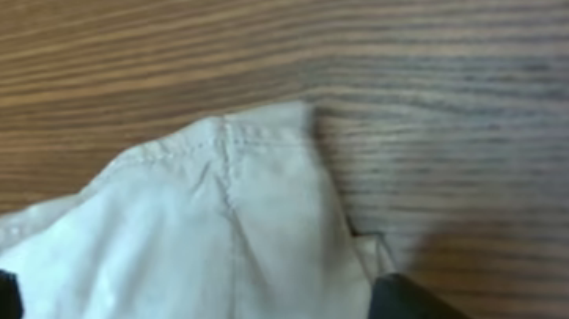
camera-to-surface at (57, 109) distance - 20 cm
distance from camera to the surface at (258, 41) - 18 cm
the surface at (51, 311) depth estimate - 18 cm
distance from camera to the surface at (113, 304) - 18 cm
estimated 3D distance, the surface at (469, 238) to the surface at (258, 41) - 9 cm
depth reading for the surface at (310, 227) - 16 cm
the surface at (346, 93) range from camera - 17 cm
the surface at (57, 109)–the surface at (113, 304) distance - 8 cm
